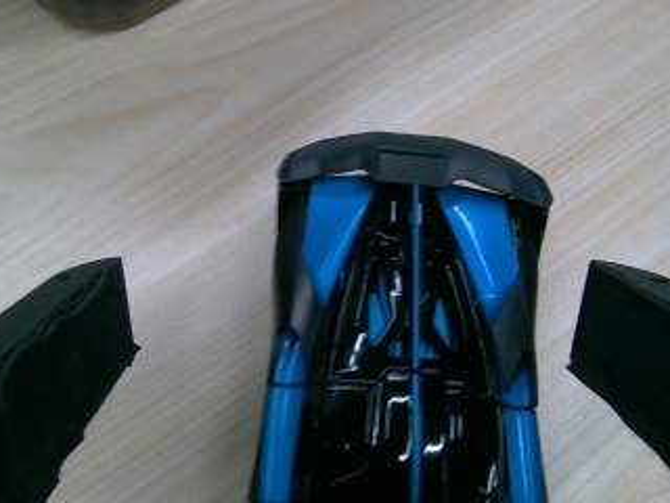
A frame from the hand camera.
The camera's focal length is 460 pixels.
> What's the camera's distance to the spot at pixel (248, 179)?
A: 9 centimeters B: 15 centimeters C: 5 centimeters
B
> How far into the scene is the spot at pixel (103, 248), counting from the camera?
A: 14 centimeters B: 34 centimeters C: 22 centimeters D: 9 centimeters
A
> Say the depth of the spot at pixel (549, 181).
A: 16 centimeters B: 34 centimeters C: 7 centimeters
A
> Between the spot at pixel (549, 181) and the spot at pixel (363, 480), what's the distance?
A: 12 centimeters B: 17 centimeters
A
> Check whether the spot at pixel (545, 273) lies at a greater depth than the spot at pixel (363, 480).
A: Yes B: No
A
